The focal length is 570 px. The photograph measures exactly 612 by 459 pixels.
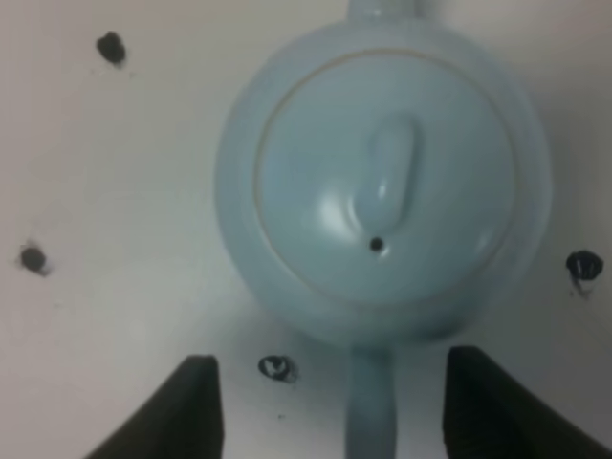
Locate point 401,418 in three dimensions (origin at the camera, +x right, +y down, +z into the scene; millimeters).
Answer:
(30, 57, 180)

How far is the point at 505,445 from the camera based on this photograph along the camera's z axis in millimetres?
88

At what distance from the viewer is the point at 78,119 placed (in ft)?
0.612

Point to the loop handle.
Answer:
(372, 414)

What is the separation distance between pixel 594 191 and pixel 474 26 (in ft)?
0.203

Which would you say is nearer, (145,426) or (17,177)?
(145,426)

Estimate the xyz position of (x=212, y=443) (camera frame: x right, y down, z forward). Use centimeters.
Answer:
(-1.7, 3.9, 10.9)

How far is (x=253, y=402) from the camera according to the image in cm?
18.3

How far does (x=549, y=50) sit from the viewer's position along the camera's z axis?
0.177 meters

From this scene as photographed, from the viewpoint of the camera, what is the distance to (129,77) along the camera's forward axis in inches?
7.29

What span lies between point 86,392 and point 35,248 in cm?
4.9

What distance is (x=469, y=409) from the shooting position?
10.2 cm

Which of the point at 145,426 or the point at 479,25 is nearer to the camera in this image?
the point at 145,426

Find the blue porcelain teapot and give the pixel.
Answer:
(382, 183)

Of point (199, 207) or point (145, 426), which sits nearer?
point (145, 426)

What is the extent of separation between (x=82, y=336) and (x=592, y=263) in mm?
161

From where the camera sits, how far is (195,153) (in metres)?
0.184

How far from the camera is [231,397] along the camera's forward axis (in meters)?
0.184
